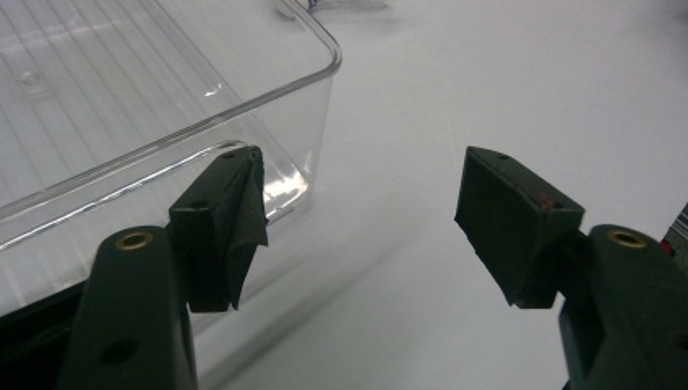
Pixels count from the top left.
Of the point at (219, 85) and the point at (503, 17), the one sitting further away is the point at (503, 17).
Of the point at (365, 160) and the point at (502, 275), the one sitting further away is the point at (365, 160).
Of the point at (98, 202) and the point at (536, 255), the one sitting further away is the point at (98, 202).
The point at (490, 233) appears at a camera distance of 9.3 centimetres.
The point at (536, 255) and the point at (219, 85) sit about 17.3 centimetres from each other.
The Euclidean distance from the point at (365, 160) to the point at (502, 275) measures 10.5 centimetres.
